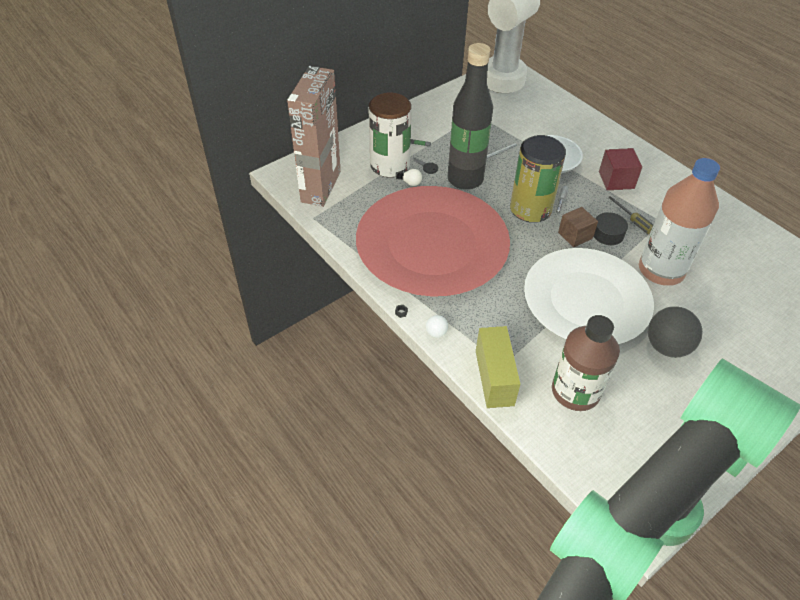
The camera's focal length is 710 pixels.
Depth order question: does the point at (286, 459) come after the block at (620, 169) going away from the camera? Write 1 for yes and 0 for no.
1
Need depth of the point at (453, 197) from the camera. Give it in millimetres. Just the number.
1112
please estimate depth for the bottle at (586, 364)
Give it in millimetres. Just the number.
812
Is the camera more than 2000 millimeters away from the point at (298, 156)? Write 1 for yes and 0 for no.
0
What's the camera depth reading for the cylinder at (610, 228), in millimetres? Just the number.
1058
